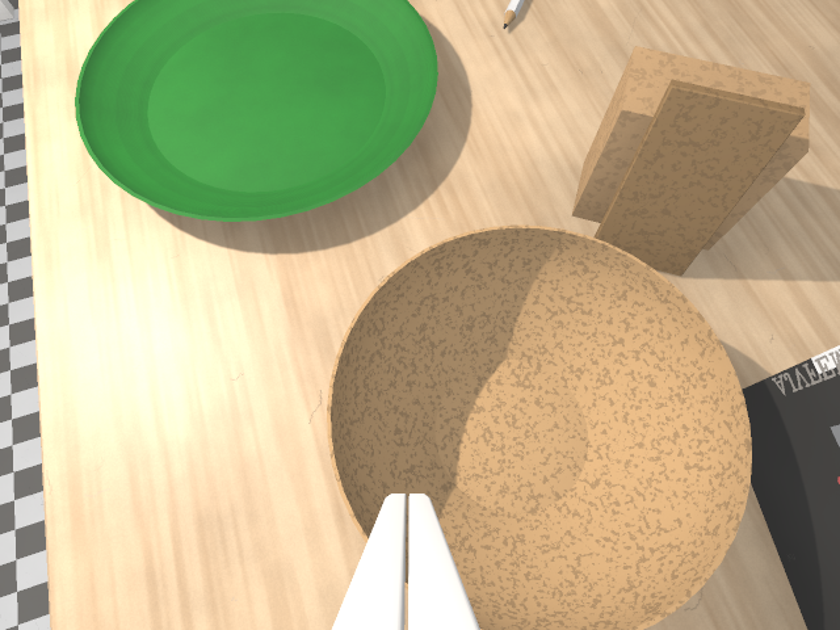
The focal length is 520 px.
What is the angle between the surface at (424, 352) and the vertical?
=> 49 deg
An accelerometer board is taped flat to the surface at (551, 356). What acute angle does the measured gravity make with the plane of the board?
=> 54 deg
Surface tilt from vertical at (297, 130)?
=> 90 deg
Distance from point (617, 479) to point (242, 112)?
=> 273 millimetres
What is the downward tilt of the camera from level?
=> 67 deg
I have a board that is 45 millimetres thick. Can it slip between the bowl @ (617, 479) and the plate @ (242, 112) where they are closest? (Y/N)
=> Y
